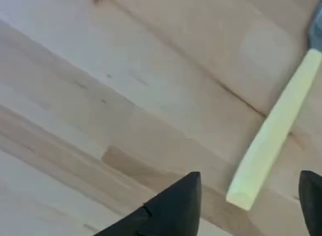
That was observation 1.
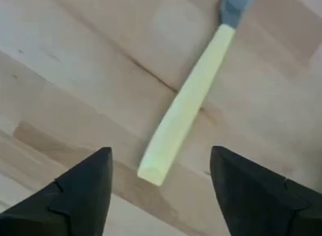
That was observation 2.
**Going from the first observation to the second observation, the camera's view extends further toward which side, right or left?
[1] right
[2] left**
1

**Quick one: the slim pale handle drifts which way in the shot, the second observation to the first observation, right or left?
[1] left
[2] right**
2

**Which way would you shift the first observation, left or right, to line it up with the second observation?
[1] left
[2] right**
1

